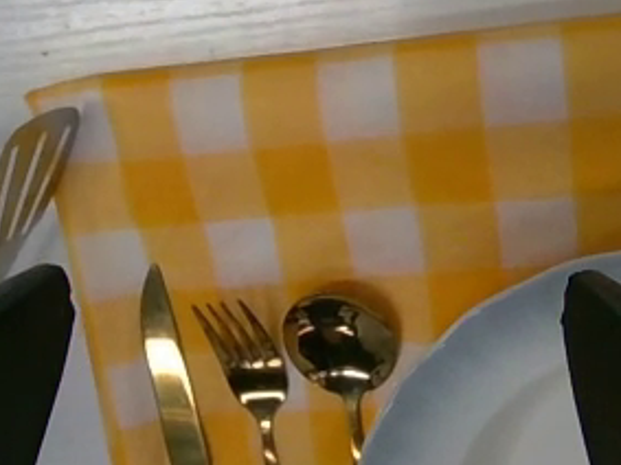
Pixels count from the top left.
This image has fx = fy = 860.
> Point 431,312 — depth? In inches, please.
11.6
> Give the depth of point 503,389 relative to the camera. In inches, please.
10.5
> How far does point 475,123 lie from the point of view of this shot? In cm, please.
26.2
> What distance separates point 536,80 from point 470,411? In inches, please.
4.1
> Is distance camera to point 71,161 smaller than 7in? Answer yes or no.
No
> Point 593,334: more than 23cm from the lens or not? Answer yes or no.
No
